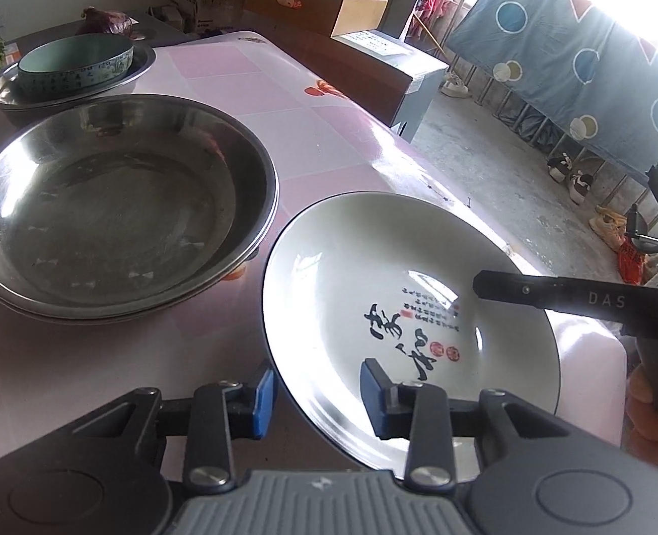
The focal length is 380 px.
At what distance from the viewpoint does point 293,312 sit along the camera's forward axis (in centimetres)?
17.6

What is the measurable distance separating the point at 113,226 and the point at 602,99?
7.451ft

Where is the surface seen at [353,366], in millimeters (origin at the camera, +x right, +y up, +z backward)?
(12, -47, -175)

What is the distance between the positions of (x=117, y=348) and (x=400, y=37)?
4.776 feet

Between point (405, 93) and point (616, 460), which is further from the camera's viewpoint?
point (405, 93)

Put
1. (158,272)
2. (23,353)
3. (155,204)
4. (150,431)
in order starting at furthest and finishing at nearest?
(155,204) → (158,272) → (23,353) → (150,431)

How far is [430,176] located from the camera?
1.128ft

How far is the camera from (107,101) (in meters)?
0.222

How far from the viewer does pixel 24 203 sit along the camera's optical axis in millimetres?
176

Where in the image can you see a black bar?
(569, 296)

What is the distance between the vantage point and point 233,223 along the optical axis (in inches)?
8.32

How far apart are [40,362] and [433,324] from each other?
0.212 meters

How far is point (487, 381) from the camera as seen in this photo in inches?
7.42

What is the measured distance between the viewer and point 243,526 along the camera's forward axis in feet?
0.153

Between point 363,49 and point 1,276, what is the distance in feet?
3.085

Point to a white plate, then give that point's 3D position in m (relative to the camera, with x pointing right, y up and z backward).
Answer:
(397,283), at (0.040, -0.009, -0.216)

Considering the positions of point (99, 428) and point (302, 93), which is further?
point (302, 93)

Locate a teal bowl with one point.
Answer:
(75, 64)

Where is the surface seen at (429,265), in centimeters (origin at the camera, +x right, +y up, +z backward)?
(6.2, 0.2, -22.8)

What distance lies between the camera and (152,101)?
0.772 ft
